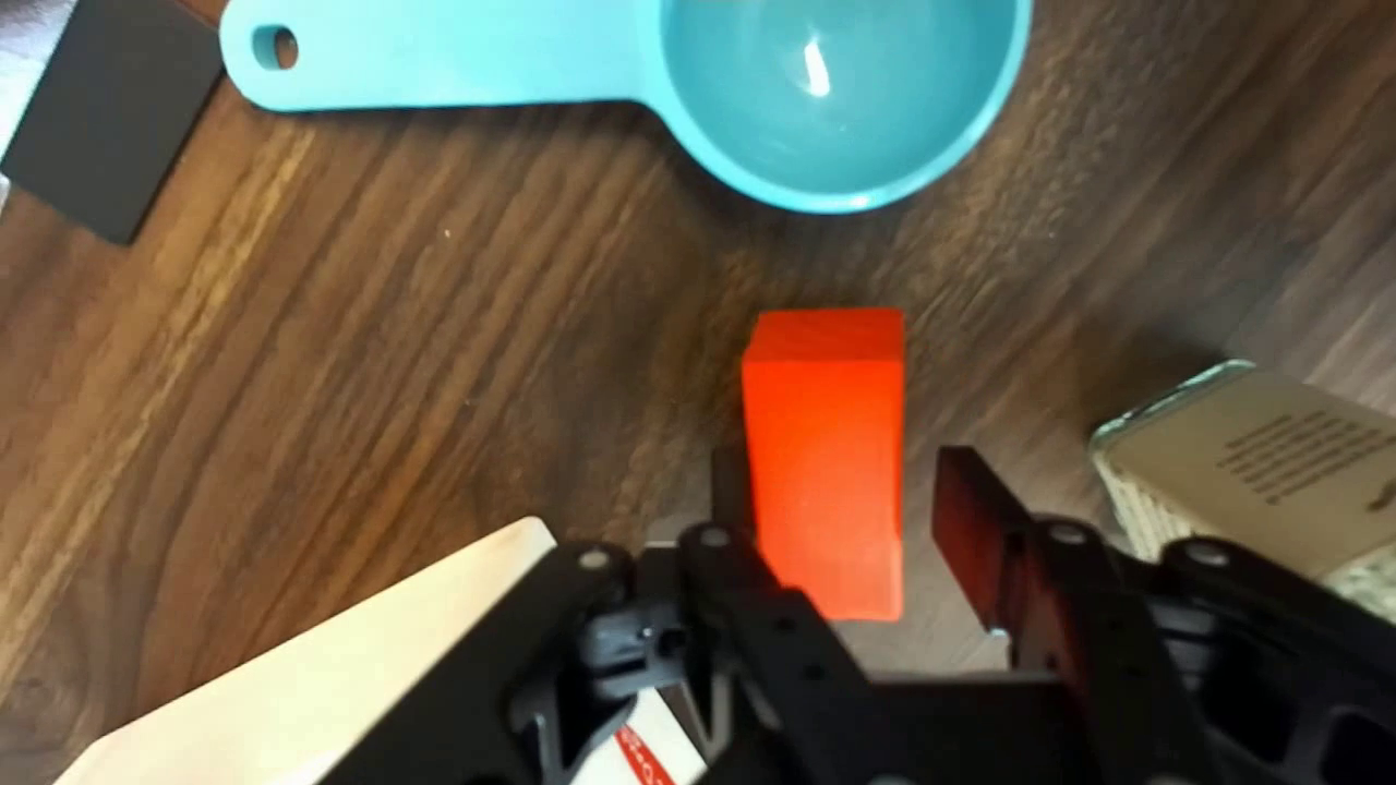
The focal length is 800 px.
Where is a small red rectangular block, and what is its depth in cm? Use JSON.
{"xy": [825, 469], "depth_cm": 15.1}
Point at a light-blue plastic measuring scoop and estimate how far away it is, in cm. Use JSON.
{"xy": [841, 97], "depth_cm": 14.2}
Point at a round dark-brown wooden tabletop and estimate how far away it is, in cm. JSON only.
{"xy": [361, 361], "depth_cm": 17.4}
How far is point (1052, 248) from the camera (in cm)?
17.5
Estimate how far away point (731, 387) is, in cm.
18.0
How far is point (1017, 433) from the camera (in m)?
0.19
